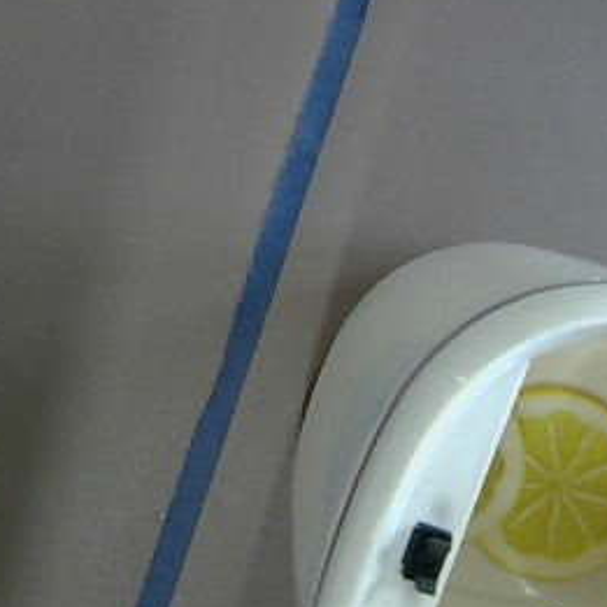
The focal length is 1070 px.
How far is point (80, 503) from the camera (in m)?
0.35
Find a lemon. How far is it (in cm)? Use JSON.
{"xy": [561, 501], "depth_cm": 33.7}
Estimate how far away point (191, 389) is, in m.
0.35
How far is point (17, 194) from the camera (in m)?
0.34
